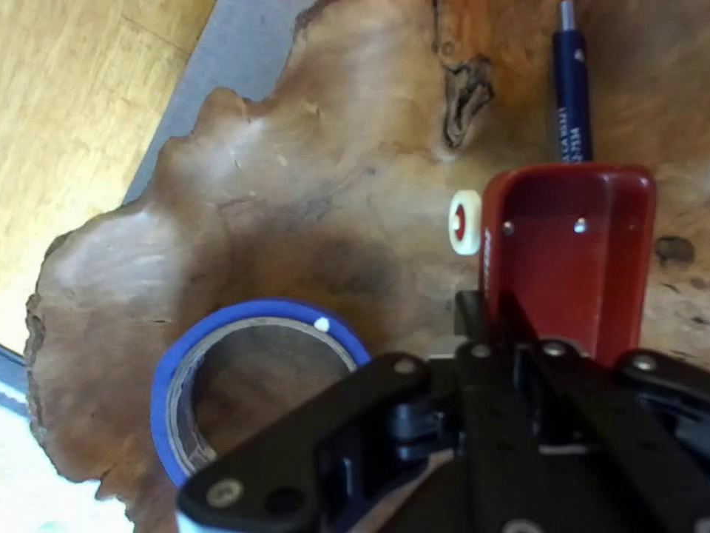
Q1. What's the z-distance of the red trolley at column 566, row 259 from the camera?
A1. Estimated at 6.6 inches.

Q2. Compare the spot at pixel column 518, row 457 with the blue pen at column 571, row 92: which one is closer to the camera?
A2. It looks like the spot at pixel column 518, row 457 is nearer.

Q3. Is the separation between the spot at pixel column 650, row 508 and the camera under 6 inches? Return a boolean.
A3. True

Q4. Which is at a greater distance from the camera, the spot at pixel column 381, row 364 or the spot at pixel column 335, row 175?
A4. The spot at pixel column 335, row 175 is further.

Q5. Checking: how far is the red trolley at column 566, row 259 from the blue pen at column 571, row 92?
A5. Approximately 2.4 inches.

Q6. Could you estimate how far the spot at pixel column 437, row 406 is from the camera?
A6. Looks like 4.8 inches.

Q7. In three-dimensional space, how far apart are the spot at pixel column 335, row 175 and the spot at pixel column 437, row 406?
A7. They're about 5.1 inches apart.

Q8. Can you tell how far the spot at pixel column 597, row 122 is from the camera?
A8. 7.7 inches, roughly.

